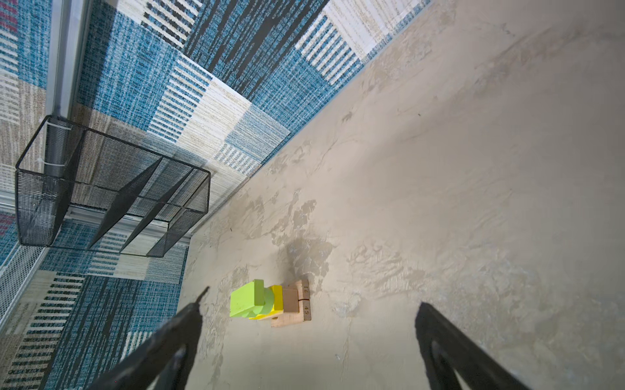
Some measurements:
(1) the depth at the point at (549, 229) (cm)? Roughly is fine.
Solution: 17 cm
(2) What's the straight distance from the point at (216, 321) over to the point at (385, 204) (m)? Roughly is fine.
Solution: 0.45 m
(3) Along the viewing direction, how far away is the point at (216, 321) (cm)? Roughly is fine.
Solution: 49 cm
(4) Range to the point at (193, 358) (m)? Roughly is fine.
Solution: 0.09 m
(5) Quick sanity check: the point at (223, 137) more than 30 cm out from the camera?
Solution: Yes
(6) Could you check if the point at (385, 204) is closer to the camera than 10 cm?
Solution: No
